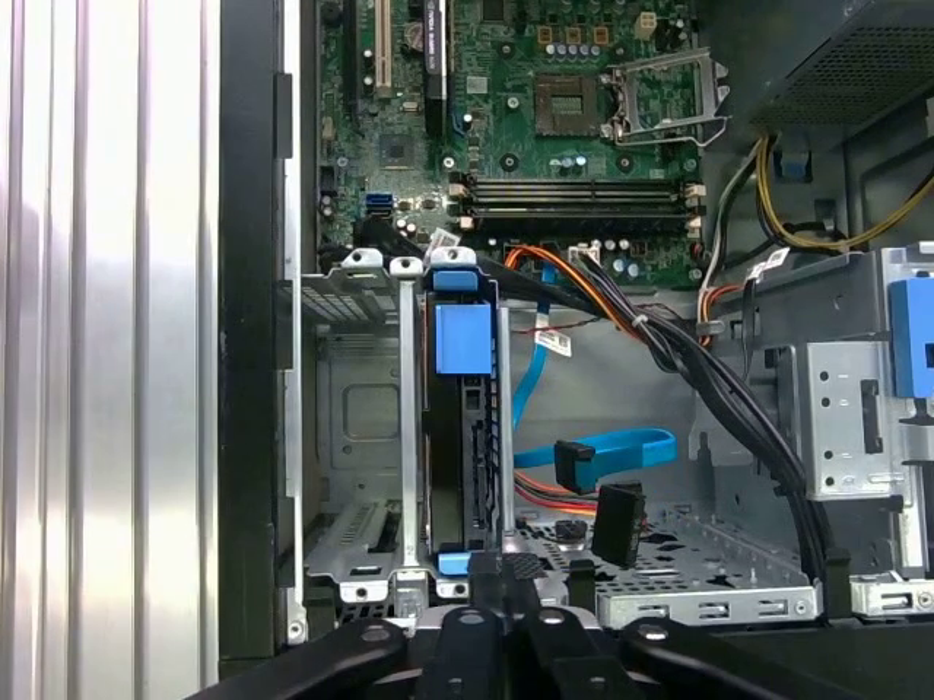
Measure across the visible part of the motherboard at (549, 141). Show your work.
Physical size ~ 24.1 cm
Opposite edges: (322, 140), (700, 143)
Apparent size = sqrt((700 - 322)**2 + (143 - 140)**2) = 378 px
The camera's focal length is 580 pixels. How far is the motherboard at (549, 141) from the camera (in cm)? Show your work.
Distance from the camera = focal length * physical size / apparent size = 580 * 24.1 / 378 = 37.0 cm
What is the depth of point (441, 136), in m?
0.364
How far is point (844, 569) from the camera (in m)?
0.210
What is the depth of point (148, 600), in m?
0.355
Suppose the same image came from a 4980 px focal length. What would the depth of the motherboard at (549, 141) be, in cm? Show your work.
Distance from the camera = focal length * physical size / apparent size = 4980 * 24.1 / 378 = 317.5 cm
